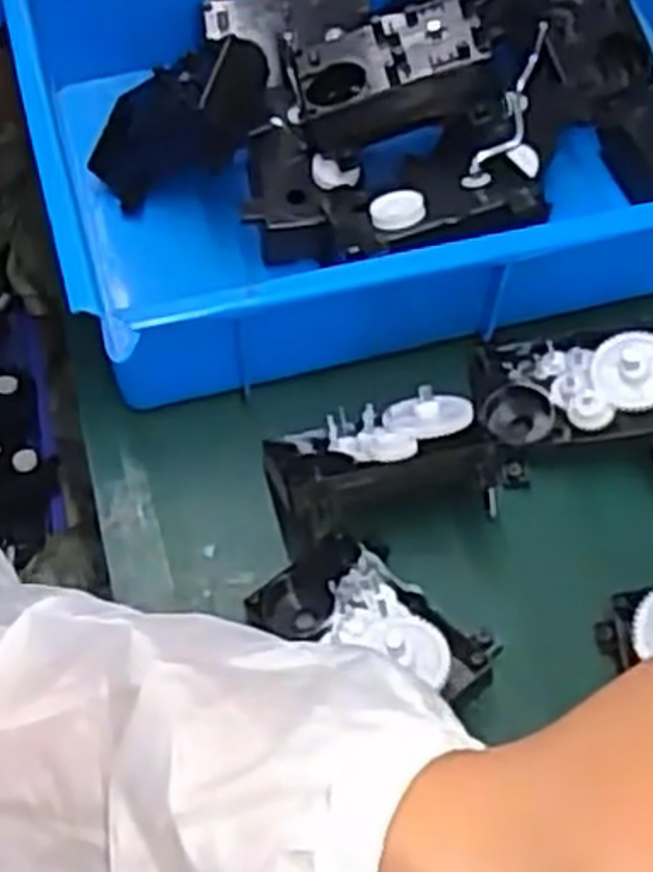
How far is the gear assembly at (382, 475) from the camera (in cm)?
51.6
